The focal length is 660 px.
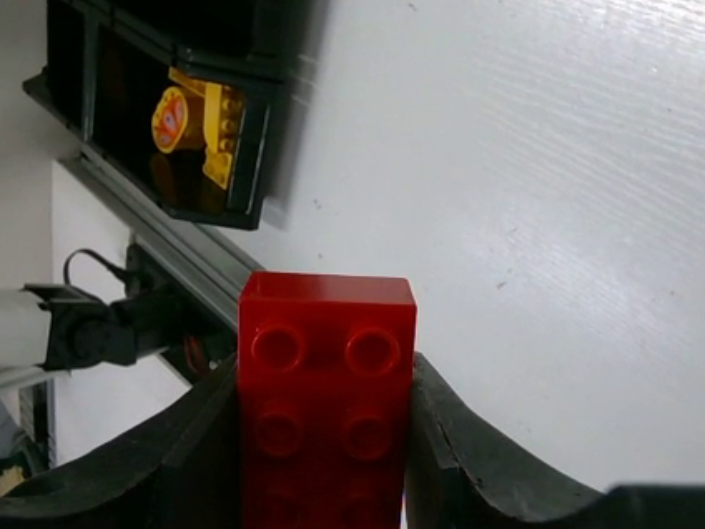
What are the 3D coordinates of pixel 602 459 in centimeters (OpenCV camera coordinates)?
(14.5, 11.3, 37.4)

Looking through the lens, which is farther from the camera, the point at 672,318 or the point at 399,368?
the point at 672,318

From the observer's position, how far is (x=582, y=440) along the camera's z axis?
38.0cm

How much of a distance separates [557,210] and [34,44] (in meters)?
0.630

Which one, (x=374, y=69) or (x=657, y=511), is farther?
(x=374, y=69)

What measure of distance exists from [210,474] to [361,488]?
0.109 ft

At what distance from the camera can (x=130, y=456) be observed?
8.4 centimetres

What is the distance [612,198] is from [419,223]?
0.131 metres

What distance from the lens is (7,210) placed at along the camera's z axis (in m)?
0.802

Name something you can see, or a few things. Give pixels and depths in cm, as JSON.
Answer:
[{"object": "red brick", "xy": [325, 436], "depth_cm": 11.8}]

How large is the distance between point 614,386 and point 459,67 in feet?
0.668

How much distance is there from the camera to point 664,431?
0.345 meters

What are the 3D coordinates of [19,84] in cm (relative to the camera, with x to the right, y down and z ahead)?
(-37.7, -20.4, 73.6)

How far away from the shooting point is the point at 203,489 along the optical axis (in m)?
0.094

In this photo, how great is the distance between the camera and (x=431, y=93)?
1.329 ft

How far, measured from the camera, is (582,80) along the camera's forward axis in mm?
338

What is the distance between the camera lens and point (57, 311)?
55.1 centimetres

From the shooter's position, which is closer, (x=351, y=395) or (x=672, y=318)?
(x=351, y=395)
